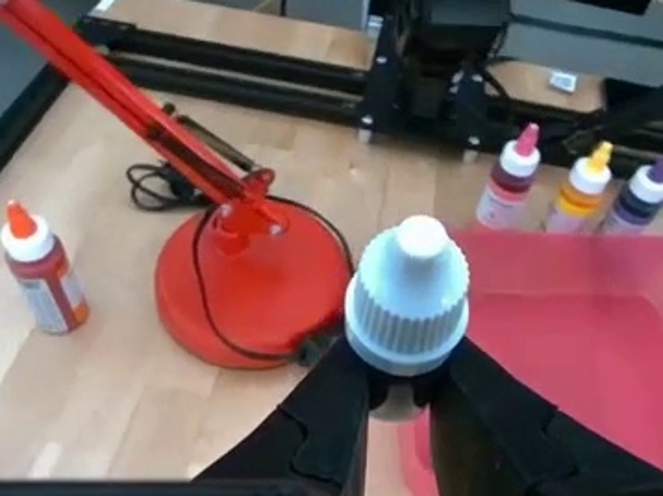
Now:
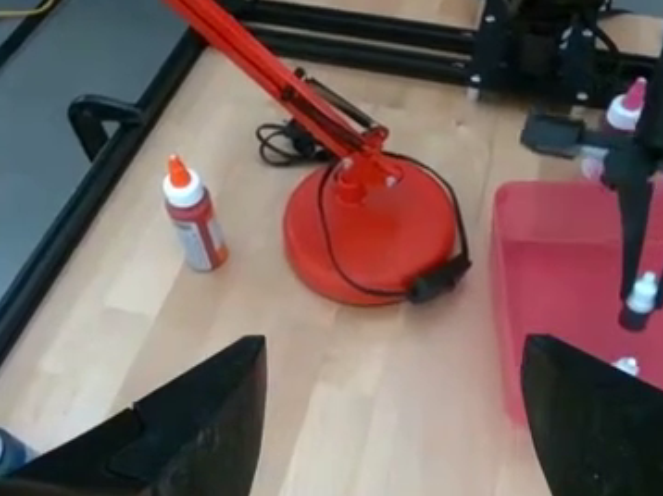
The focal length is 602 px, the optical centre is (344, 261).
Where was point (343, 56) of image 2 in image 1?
[227, 93]
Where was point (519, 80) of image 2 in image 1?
[411, 123]
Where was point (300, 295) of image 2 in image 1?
[174, 359]
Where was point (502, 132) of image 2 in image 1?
[395, 176]
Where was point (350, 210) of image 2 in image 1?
[231, 261]
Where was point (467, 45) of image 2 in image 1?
[358, 85]
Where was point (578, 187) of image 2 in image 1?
[474, 235]
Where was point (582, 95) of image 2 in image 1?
[474, 139]
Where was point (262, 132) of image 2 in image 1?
[133, 173]
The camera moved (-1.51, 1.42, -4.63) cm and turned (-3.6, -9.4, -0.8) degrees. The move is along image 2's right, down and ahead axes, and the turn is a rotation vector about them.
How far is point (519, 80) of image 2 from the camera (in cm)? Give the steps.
Match in image 1: (411, 123)
Lens distortion: small
Without the rotation = (411, 123) rotated by (3.6, 9.4, 0.8) degrees = (518, 79)
Shift in x = 518 - 519 = -1 px, too small to triangulate
Depth ≈ 60.6 cm
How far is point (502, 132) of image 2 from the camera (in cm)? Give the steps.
Match in image 1: (395, 176)
Lens distortion: small
Without the rotation = (395, 176) rotated by (3.6, 9.4, 0.8) degrees = (500, 135)
Shift in y = 135 - 132 = 3 px, too small to triangulate
Depth ≈ 60.0 cm
